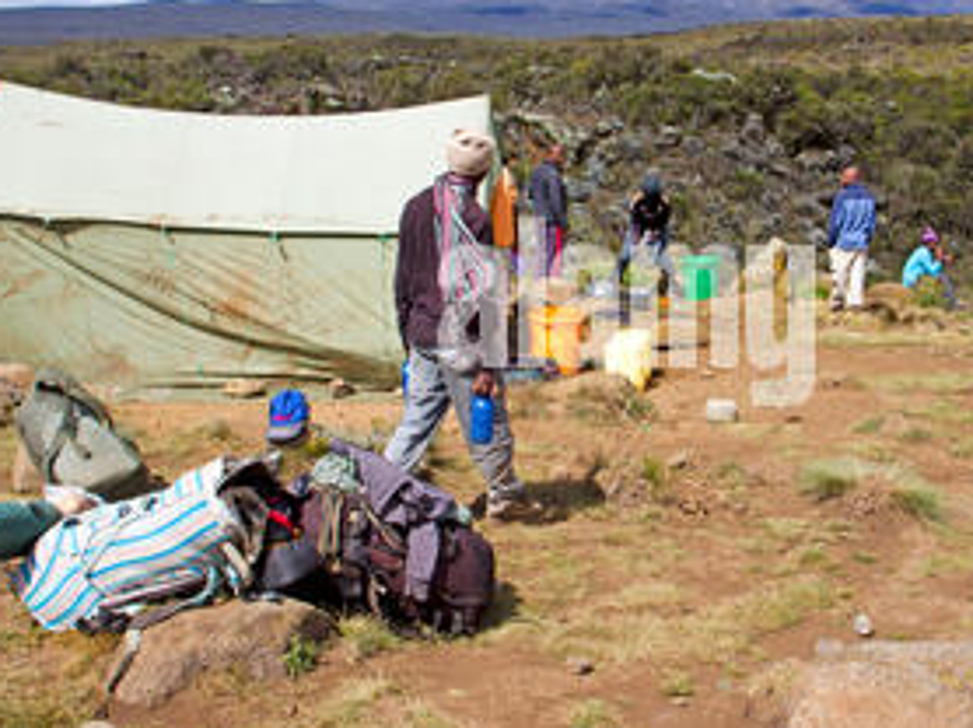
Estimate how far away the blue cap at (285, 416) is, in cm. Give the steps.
Edges: (288, 388), (288, 444)
Real size ≈ 23.1 cm
Size in the image = 444 - 388 = 56 px
Focal length ≈ 1080 px
Depth = focal length × real size / size in the image = 1080 × 23.1 / 56 = 445.5 cm
